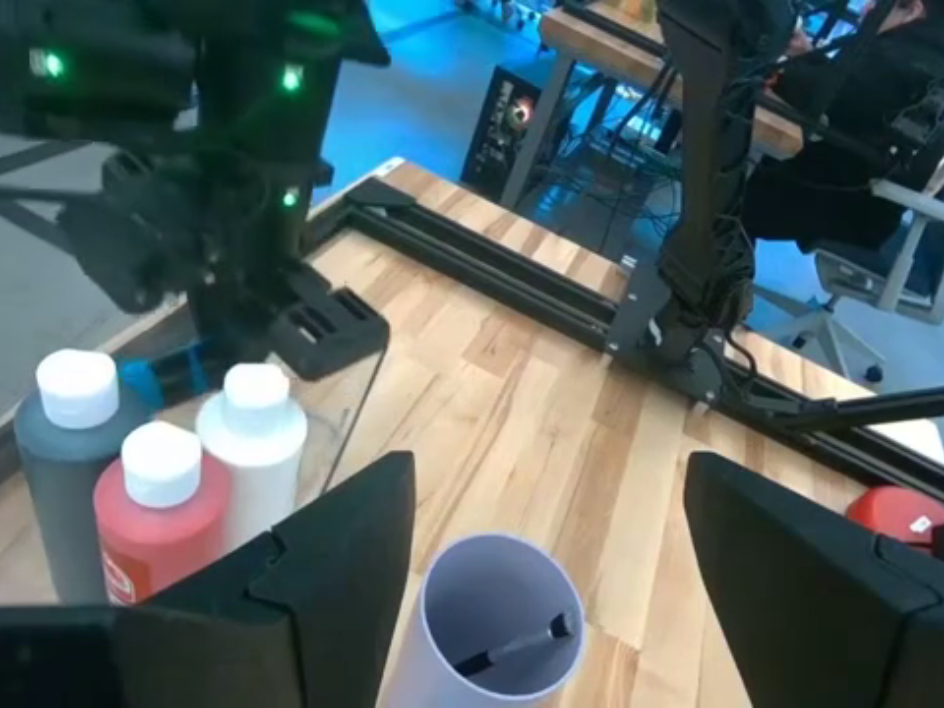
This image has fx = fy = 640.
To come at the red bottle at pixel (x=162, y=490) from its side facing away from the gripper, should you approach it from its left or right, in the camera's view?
left
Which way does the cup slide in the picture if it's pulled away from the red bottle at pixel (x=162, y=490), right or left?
right
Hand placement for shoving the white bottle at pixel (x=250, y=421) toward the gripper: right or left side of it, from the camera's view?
left
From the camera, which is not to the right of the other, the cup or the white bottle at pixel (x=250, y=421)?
the white bottle
